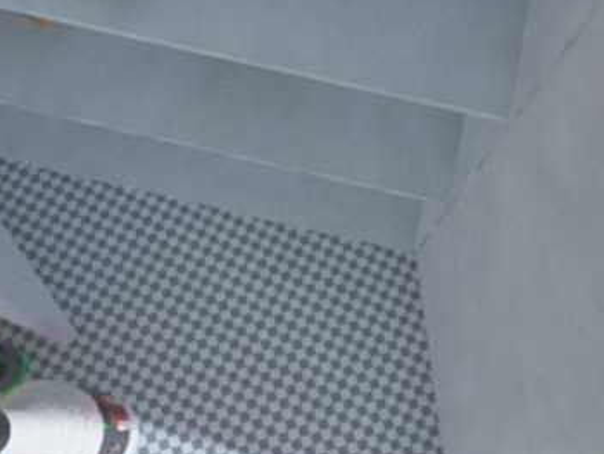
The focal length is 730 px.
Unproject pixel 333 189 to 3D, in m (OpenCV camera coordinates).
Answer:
(0.035, -0.041, 0.783)

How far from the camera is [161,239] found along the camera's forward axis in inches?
30.26

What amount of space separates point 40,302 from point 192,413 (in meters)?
0.182

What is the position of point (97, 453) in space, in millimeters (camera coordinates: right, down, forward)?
(-156, 173, 567)

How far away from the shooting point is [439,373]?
703mm

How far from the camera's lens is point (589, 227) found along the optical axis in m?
0.350

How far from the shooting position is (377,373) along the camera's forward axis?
0.737 metres

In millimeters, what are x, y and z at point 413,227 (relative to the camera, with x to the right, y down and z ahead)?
(119, 0, 774)

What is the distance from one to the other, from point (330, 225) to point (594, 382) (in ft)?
1.428

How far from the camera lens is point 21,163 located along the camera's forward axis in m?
0.786

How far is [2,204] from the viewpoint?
30.47 inches

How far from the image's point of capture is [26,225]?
769 millimetres

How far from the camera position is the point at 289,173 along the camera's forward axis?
2.580ft

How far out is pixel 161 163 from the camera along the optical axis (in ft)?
2.578
